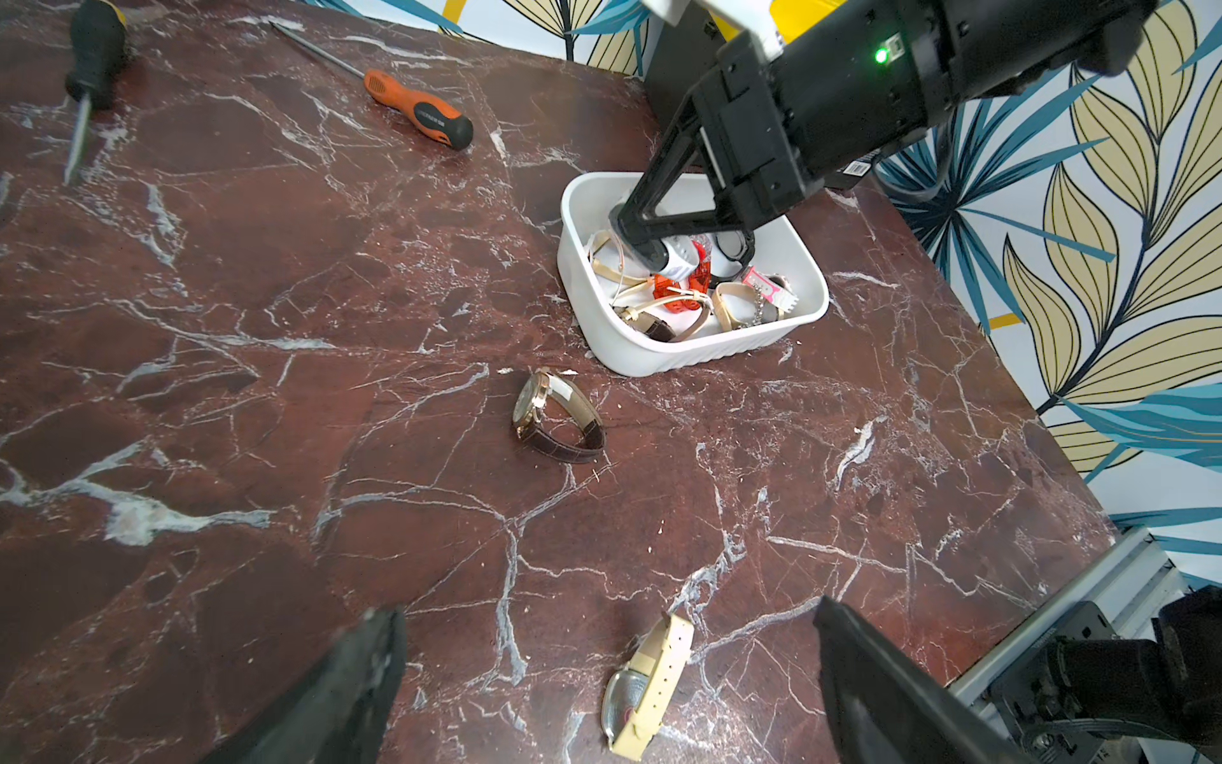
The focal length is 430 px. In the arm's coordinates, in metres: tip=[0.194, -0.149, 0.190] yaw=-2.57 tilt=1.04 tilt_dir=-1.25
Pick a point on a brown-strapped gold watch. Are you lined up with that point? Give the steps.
Brown-strapped gold watch: at (558, 417)
Going straight down, the gripper lands at: (486, 635)
Error right in the picture ≈ 0.035 m
Error up in the picture ≈ 0.133 m
Picture right, in the arm's axes = (cos(yaw), sin(yaw)) = (cos(-2.57), sin(-2.57)) = (-0.841, -0.541)
Picture up, in the arm's axes = (-sin(yaw), cos(yaw)) = (0.541, -0.841)
Move = error right · picture right + error up · picture up = 0.035 · (-0.841, -0.541) + 0.133 · (0.541, -0.841) = (0.043, -0.131) m
Goal = tip + move = (0.194, -0.149) + (0.043, -0.131) = (0.237, -0.280) m
Length of the move = √(0.043² + (-0.131)²) = 0.138 m
Lined up (within 0.02 m)? 0.138 ≥ 0.02, so no
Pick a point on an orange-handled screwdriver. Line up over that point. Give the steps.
Orange-handled screwdriver: at (417, 115)
Going straight down, the gripper lands at: (486, 635)
Error right in the picture ≈ -0.113 m
Error up in the picture ≈ 0.375 m
Picture right, in the arm's axes = (cos(yaw), sin(yaw)) = (cos(-2.57), sin(-2.57)) = (-0.841, -0.541)
Picture up, in the arm's axes = (-sin(yaw), cos(yaw)) = (0.541, -0.841)
Move = error right · picture right + error up · picture up = -0.113 · (-0.841, -0.541) + 0.375 · (0.541, -0.841) = (0.298, -0.254) m
Goal = tip + move = (0.194, -0.149) + (0.298, -0.254) = (0.492, -0.403) m
Length of the move = √(0.298² + (-0.254)²) = 0.392 m
Lined up already (within 0.02 m)? 0.392 ≥ 0.02, so no
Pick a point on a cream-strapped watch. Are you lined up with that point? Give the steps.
Cream-strapped watch: at (652, 688)
Going straight down, the gripper lands at: (486, 635)
Error right in the picture ≈ 0.084 m
Error up in the picture ≈ -0.023 m
Picture right, in the arm's axes = (cos(yaw), sin(yaw)) = (cos(-2.57), sin(-2.57)) = (-0.841, -0.541)
Picture up, in the arm's axes = (-sin(yaw), cos(yaw)) = (0.541, -0.841)
Move = error right · picture right + error up · picture up = 0.084 · (-0.841, -0.541) + (-0.023) · (0.541, -0.841) = (-0.083, -0.026) m
Goal = tip + move = (0.194, -0.149) + (-0.083, -0.026) = (0.111, -0.175) m
Length of the move = √((-0.083)² + (-0.026)²) = 0.087 m
Lined up (within 0.02 m)? 0.087 ≥ 0.02, so no
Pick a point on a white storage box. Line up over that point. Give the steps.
White storage box: at (661, 354)
Going straight down, the gripper lands at: (486, 635)
Error right in the picture ≈ 0.095 m
Error up in the picture ≈ 0.167 m
Picture right, in the arm's axes = (cos(yaw), sin(yaw)) = (cos(-2.57), sin(-2.57)) = (-0.841, -0.541)
Picture up, in the arm's axes = (-sin(yaw), cos(yaw)) = (0.541, -0.841)
Move = error right · picture right + error up · picture up = 0.095 · (-0.841, -0.541) + 0.167 · (0.541, -0.841) = (0.010, -0.192) m
Goal = tip + move = (0.194, -0.149) + (0.010, -0.192) = (0.204, -0.341) m
Length of the move = √(0.010² + (-0.192)²) = 0.192 m
Lined up already (within 0.02 m)? 0.192 ≥ 0.02, so no
